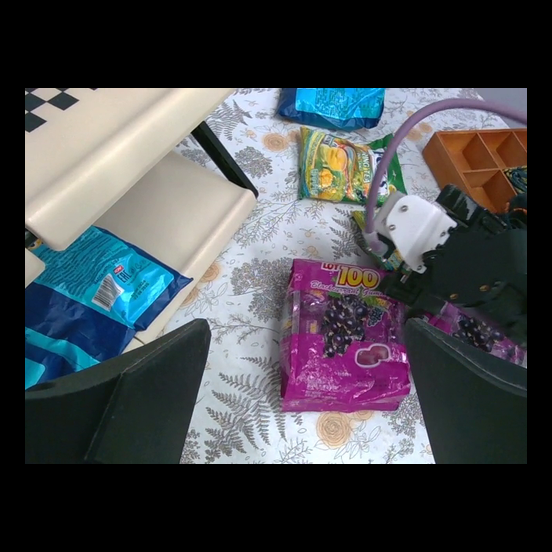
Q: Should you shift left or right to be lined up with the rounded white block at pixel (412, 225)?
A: Right.
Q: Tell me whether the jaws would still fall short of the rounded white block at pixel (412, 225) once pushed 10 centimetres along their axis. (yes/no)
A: Yes.
